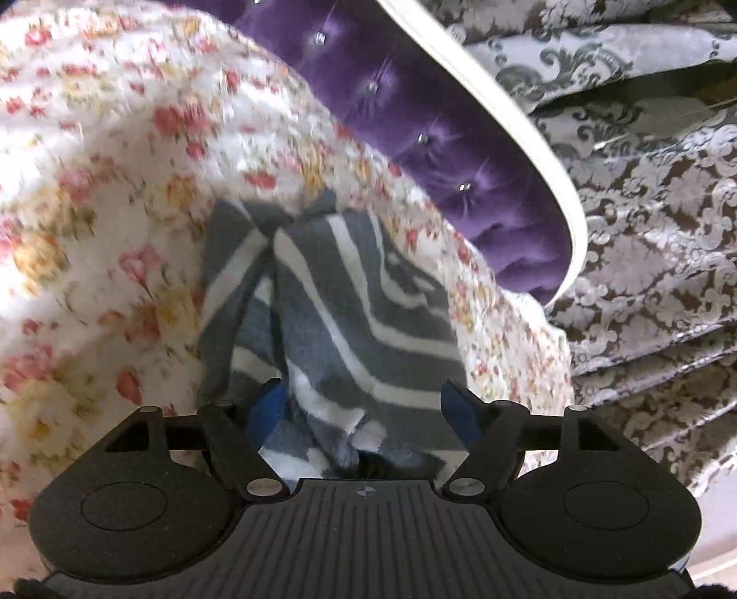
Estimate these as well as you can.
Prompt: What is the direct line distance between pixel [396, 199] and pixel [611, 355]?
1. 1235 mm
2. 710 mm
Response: 2.

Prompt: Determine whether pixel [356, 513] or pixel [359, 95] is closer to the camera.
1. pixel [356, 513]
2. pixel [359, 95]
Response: 1.

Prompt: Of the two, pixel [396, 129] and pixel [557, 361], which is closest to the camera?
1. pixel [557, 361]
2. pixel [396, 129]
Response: 2.

